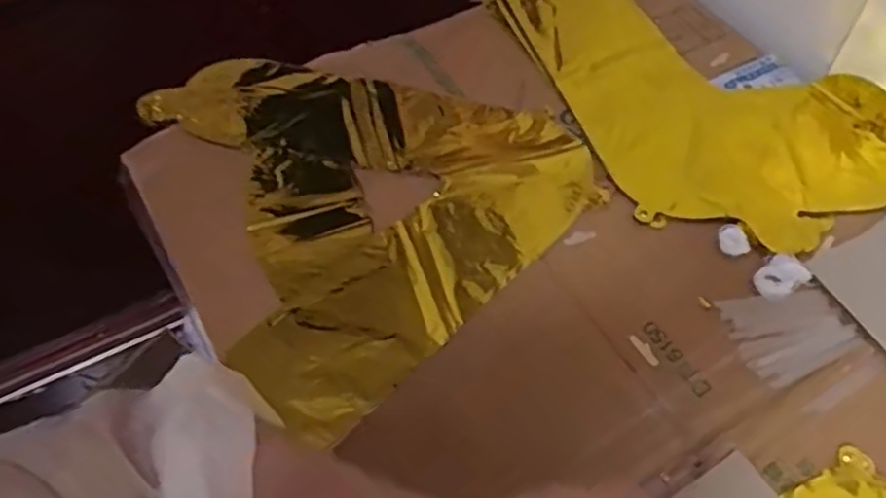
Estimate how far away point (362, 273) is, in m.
0.604
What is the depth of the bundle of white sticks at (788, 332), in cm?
52.3
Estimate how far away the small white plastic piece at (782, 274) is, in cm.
54.0
